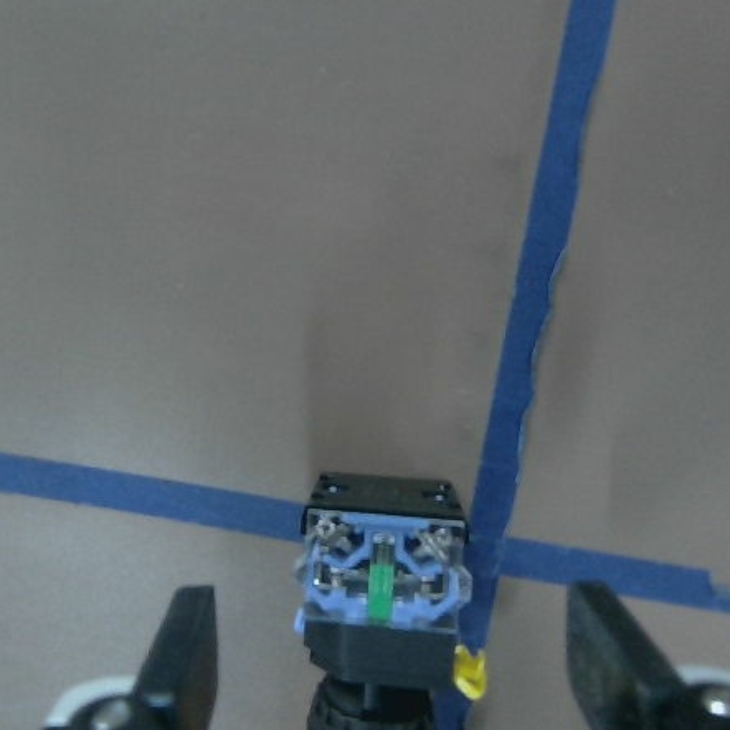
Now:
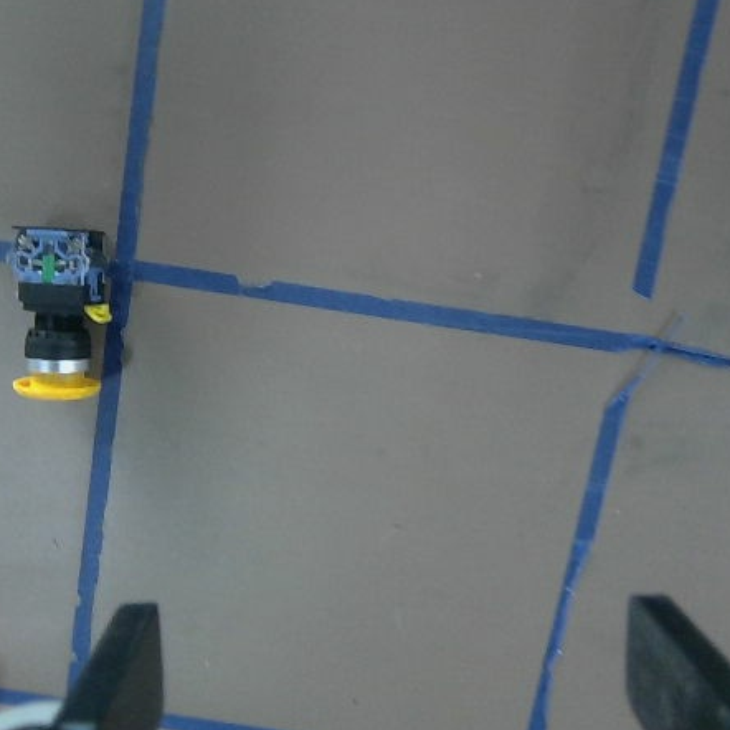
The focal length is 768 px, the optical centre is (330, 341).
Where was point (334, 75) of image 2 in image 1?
out of view
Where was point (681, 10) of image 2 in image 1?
out of view
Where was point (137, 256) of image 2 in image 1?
[513, 530]
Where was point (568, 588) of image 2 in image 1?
out of view
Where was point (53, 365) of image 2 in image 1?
out of view
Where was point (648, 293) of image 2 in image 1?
out of view
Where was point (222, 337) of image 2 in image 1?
hidden
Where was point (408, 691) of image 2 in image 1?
out of view
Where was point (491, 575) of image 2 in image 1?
out of view
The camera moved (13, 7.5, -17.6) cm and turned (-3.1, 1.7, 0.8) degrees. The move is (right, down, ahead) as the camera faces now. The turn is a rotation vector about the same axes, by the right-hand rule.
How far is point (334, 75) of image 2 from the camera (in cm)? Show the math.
Same point in image 1: out of view, so can't triangulate
Depth ≈ 34.7 cm
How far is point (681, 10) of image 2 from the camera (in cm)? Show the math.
Same point in image 1: out of view, so can't triangulate
Depth ≈ 33.7 cm
